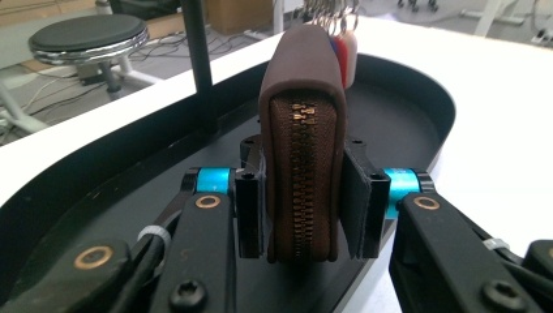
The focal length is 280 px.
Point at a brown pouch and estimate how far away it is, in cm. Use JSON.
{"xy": [301, 98], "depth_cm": 7.4}
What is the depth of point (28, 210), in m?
0.14
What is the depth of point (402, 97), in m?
0.24
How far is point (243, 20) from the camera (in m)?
2.29
